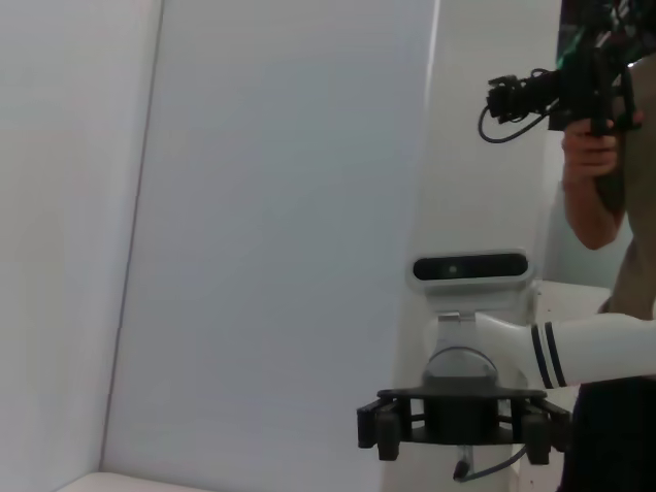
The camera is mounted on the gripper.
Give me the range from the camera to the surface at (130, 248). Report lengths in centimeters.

87.0 cm.

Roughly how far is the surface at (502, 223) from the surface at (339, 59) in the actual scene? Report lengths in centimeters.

112.1 cm.

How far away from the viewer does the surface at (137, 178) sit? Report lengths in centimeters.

87.3 cm.

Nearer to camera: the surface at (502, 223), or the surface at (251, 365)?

The surface at (251, 365).

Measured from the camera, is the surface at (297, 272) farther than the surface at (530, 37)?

Nope.

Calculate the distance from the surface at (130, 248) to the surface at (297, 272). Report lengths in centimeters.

23.8 cm.

